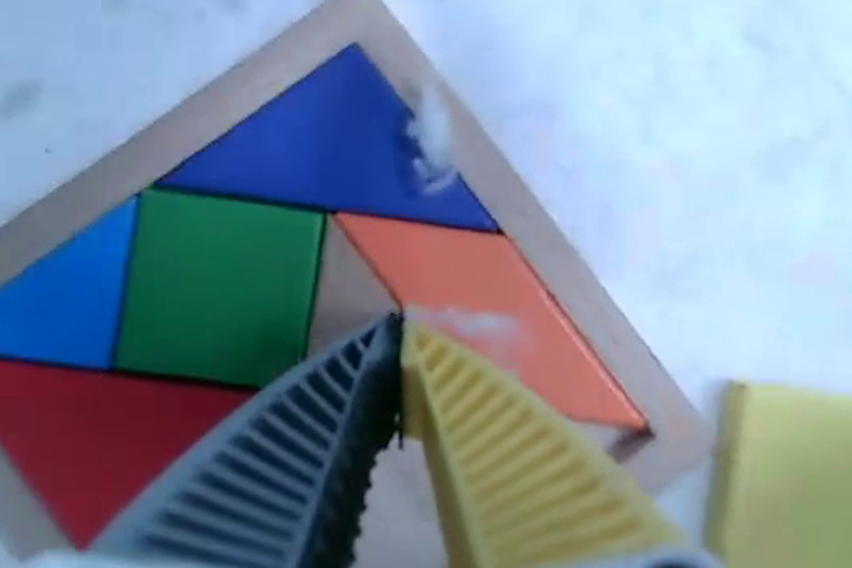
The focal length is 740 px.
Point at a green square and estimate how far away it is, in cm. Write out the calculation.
Location: (221, 290)
Opposite edges: (127, 276), (313, 305)
Apparent size = √((313 - 127)² + (305 - 276)²) = 188 px
Physical size ≈ 3.7 cm
Depth = focal length × physical size / apparent size = 740 × 3.7 / 188 = 14.6 cm
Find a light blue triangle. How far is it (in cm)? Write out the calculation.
Location: (58, 297)
Opposite edges: (31, 267), (99, 367)
Apparent size = √((99 - 31)² + (367 - 267)²) = 121 px
Physical size ≈ 2.4 cm
Depth = focal length × physical size / apparent size = 740 × 2.4 / 121 = 14.7 cm
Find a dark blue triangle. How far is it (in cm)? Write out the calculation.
Location: (336, 151)
Opposite edges: (326, 210), (347, 46)
Apparent size = √((347 - 326)² + (210 - 46)²) = 165 px
Physical size ≈ 3.4 cm
Depth = focal length × physical size / apparent size = 740 × 3.4 / 165 = 15.2 cm
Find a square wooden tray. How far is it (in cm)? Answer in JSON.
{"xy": [133, 166], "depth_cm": 15.0}
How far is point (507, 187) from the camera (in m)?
0.155
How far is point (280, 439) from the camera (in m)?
0.096
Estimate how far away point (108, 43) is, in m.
0.158
